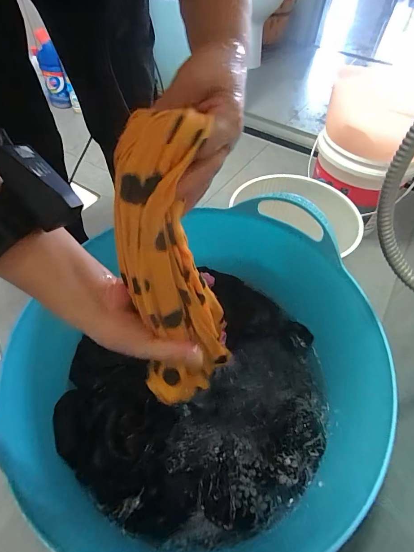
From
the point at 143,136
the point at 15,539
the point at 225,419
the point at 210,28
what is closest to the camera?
the point at 143,136

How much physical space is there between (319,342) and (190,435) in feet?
0.750

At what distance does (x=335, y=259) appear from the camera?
410 mm

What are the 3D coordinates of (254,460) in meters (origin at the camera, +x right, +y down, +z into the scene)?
(0.061, 0.231, 0.407)

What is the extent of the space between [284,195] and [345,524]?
35.8 cm

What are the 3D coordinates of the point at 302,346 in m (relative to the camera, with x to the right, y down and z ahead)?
(0.150, 0.108, 0.498)

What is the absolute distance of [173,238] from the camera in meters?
0.237

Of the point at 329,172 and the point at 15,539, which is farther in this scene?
the point at 329,172

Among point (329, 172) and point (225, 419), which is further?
point (329, 172)

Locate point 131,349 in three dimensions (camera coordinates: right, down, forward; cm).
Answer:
(-7.0, 6.7, 29.2)

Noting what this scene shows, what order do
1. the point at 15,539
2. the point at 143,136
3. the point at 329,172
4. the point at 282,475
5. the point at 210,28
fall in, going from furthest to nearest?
the point at 329,172
the point at 15,539
the point at 282,475
the point at 210,28
the point at 143,136

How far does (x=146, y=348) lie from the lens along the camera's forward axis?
0.964ft

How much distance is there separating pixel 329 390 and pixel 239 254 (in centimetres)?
25.2

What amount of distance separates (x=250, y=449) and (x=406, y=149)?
379 mm

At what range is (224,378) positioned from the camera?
18.46 inches

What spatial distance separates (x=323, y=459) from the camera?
16.01 inches

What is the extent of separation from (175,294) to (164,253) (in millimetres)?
46

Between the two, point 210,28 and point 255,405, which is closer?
point 210,28

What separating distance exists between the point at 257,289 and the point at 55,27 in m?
0.518

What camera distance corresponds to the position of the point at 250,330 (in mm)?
515

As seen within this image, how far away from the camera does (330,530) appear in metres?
0.274

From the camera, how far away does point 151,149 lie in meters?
0.193

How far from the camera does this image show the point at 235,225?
0.517 meters
